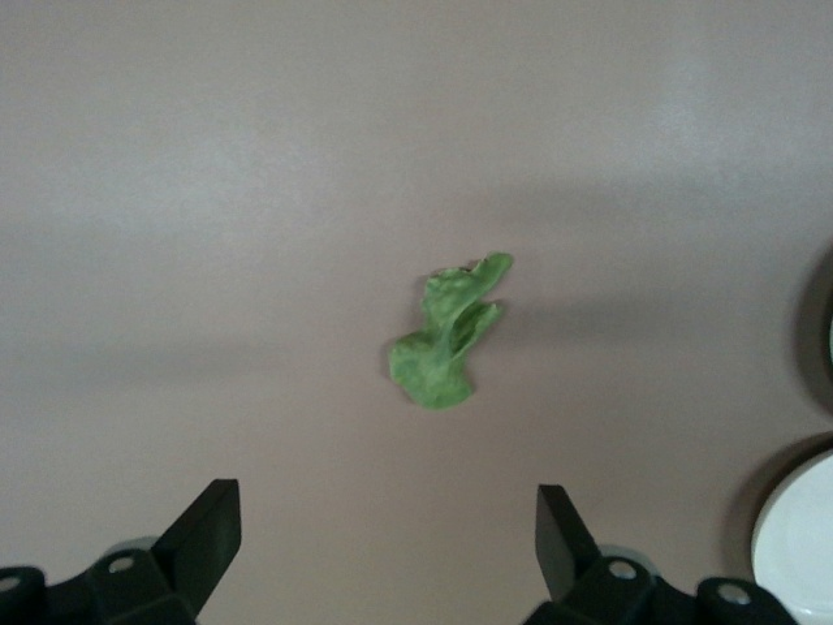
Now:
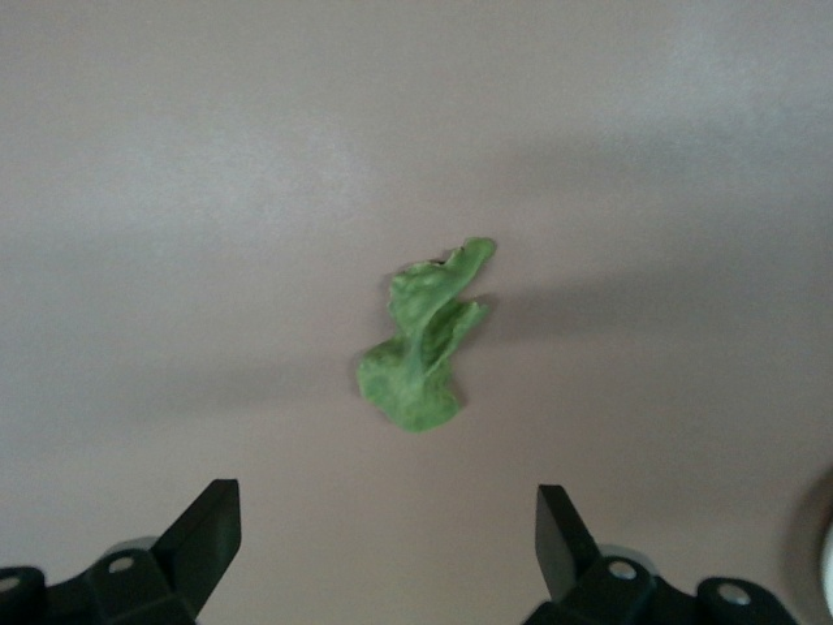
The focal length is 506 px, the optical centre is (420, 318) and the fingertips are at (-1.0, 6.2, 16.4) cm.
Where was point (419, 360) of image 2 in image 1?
[448, 347]
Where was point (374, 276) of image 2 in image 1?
[410, 277]
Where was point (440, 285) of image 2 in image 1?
[469, 288]
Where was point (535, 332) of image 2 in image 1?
[538, 334]
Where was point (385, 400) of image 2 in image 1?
[412, 380]
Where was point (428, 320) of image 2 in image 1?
[458, 316]
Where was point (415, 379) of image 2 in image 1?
[443, 362]
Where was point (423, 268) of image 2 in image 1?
[454, 273]
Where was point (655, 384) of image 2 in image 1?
[632, 385]
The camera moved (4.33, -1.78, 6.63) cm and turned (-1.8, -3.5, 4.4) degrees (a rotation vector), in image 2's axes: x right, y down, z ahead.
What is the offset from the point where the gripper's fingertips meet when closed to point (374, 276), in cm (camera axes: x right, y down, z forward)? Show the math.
Match in image 1: (410, 277)
Lens distortion: small
Corrected for the turn = (410, 277) rotated by (1.8, 3.5, -4.4) degrees = (437, 261)
Shift in x = 437 - 374 = 63 px
Pixels from centre = 437 - 420 = 17 px
Depth = (focal length * move right - pixels from centre * move ahead) / shift = (506 * 4.33 - 17 * 6.63) / 63 = (2190.98 - 112.71) / 63 = 2078.27 / 63 = 33.0 cm
Right of the camera = (x - centre x) * depth / focal length = (374 - 420) * 33.0 / 506 = -3.0 cm
Down from the camera = (y - centre y) * depth / focal length = (276 - 318) * 33.0 / 506 = -2.7 cm
From the fingertips = (right, down, depth) - fingertips = (-3.0, -2.7, 33.0) - (-1.0, 6.2, 16.4) = (-2.0, -8.9, 16.6) cm
If I closed now, would that point be between the fingertips? no
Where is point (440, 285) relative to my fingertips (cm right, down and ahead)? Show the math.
Match in image 1: (469, 288)
Lens distortion: small
Corrected for the turn = (469, 288) rotated by (1.8, 3.5, -4.4) degrees = (497, 267)
Shift in x = 497 - 440 = 57 px
Pixels from centre = 497 - 420 = 77 px
Depth = (focal length * move right - pixels from centre * move ahead) / shift = (506 * 4.33 - 77 * 6.63) / 57 = (2190.98 - 510.51) / 57 = 1680.47 / 57 = 29.5 cm
Right of the camera = (x - centre x) * depth / focal length = (440 - 420) * 29.5 / 506 = 1.2 cm
Down from the camera = (y - centre y) * depth / focal length = (285 - 318) * 29.5 / 506 = -1.9 cm
From the fingertips = (right, down, depth) - fingertips = (1.2, -1.9, 29.5) - (-1.0, 6.2, 16.4) = (2.2, -8.1, 13.1) cm
If I closed now, would that point be between the fingertips? no
